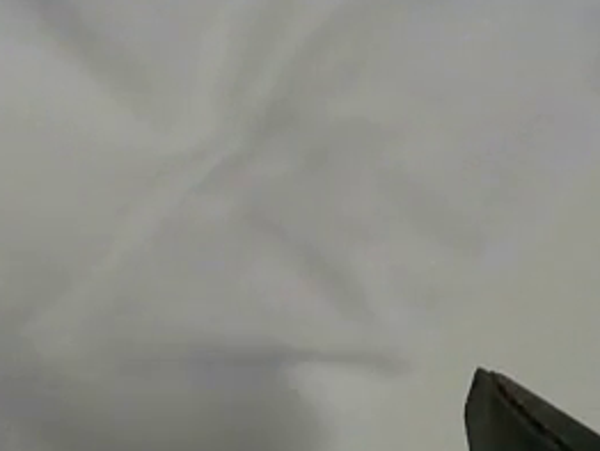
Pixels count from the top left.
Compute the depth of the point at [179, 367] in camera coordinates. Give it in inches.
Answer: 8 inches.
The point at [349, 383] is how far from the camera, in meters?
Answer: 0.23 meters from the camera.
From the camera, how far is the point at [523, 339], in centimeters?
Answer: Roughly 26 centimeters.
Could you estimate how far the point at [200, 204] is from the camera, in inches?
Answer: It's 8 inches away.
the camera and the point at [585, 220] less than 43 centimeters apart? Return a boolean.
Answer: true
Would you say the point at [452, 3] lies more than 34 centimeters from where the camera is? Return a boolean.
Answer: false
